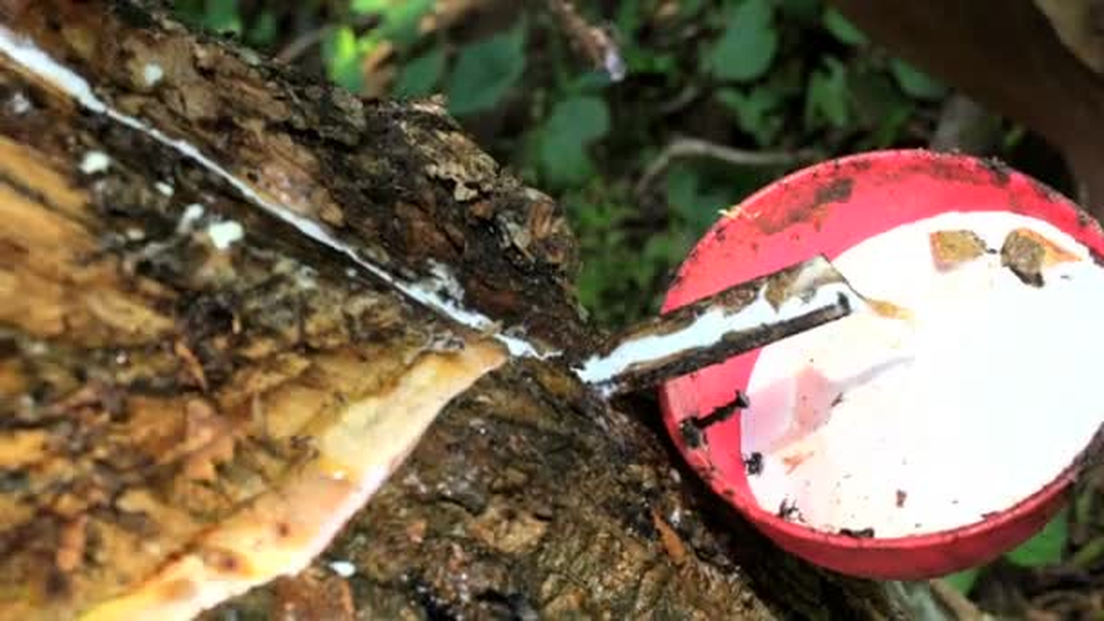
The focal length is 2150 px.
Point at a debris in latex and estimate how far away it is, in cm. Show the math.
Position in the image: (1032, 255)
Edges: (1001, 251), (1075, 260)
Size in the image = √((1075 - 1001)² + (260 - 251)²) = 75 px
Actual size ≈ 2.3 cm
Depth = focal length × actual size / size in the image = 2150 × 2.3 / 75 = 65.9 cm
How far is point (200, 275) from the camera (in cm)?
55.7
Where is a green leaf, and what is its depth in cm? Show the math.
Position in the image: (487, 71)
Edges: (453, 113), (523, 22)
Size in the image = √((523 - 453)² + (113 - 22)²) = 115 px
Actual size ≈ 5.9 cm
Depth = focal length × actual size / size in the image = 2150 × 5.9 / 115 = 110.3 cm
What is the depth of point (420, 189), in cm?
61.2
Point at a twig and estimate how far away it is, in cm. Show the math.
Position in the image: (718, 155)
Edges: (645, 169), (816, 151)
Size in the image = √((816 - 645)² + (169 - 151)²) = 172 px
Actual size ≈ 8.7 cm
Depth = focal length × actual size / size in the image = 2150 × 8.7 / 172 = 108.8 cm
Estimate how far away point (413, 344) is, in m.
0.585
